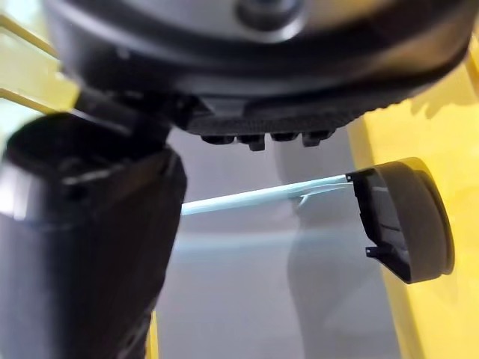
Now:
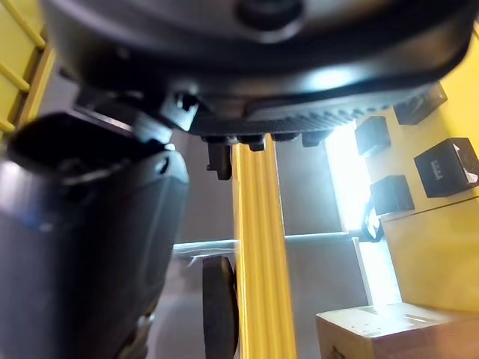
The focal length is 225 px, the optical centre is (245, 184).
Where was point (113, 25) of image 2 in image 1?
moved
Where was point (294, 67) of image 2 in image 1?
on the gripper
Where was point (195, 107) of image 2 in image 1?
on the gripper
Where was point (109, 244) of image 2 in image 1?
on the gripper
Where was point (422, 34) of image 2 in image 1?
on the gripper
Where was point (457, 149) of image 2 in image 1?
out of view
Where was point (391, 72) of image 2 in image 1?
on the gripper
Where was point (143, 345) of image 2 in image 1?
on the gripper
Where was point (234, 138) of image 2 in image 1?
on the gripper
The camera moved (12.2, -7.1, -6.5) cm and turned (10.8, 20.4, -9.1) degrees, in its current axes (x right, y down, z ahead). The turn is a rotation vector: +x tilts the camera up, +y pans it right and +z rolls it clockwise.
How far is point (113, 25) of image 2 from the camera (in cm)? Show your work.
Match in image 1: it moved, so can't triangulate
Depth: about 4.0 cm
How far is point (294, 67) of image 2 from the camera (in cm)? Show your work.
Match in image 1: it moves with the camera, so can't triangulate
Depth: about 4.6 cm
